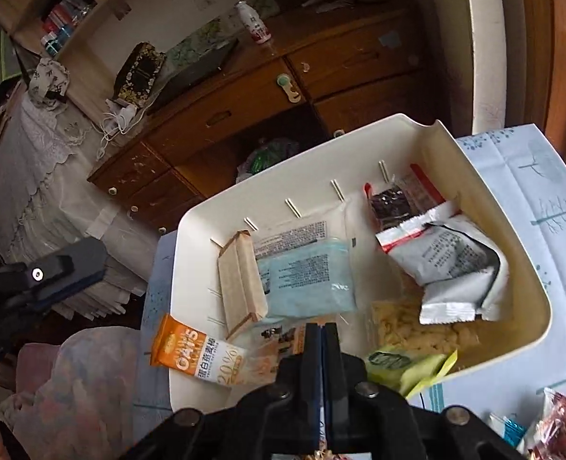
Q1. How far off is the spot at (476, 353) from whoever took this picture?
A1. approx. 17.2 cm

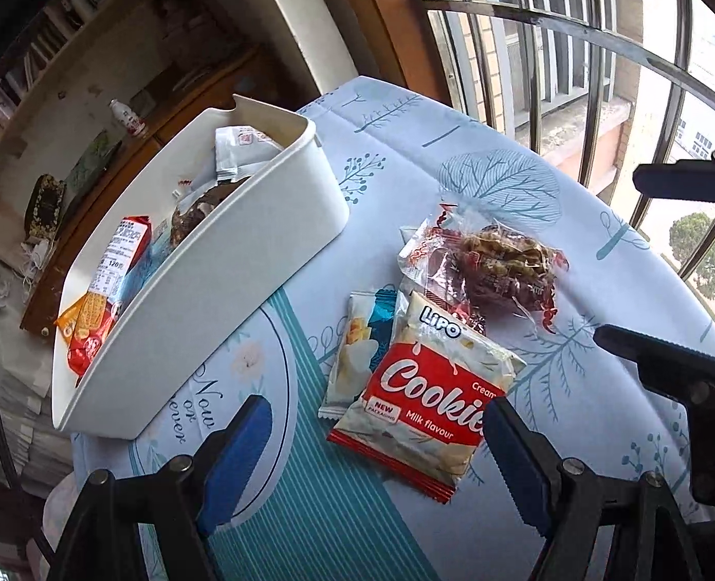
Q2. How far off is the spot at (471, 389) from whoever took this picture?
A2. approx. 13.5 cm

